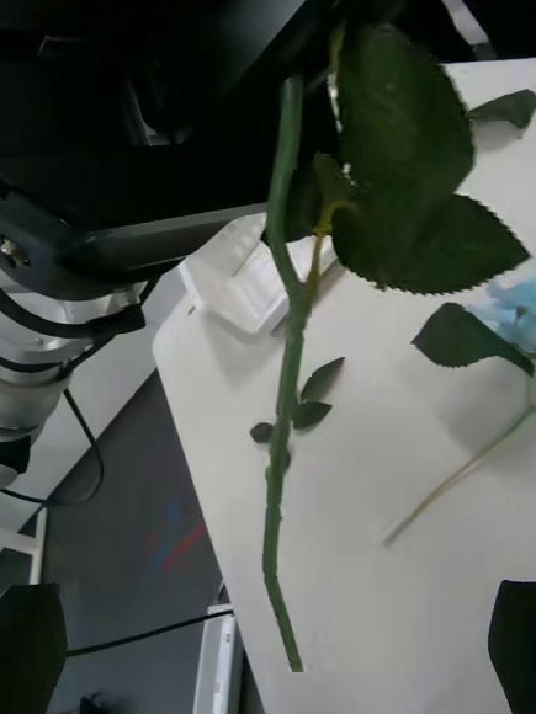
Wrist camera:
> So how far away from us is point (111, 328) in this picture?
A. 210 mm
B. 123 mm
A.
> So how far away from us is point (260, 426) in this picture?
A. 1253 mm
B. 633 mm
B.
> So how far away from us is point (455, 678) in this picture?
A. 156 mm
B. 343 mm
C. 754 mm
B.
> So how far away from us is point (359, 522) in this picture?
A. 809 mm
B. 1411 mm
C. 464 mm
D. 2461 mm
C.
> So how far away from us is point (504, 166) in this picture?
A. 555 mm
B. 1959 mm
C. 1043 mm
A.
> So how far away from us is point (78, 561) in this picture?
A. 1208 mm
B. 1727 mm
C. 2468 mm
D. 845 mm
C.
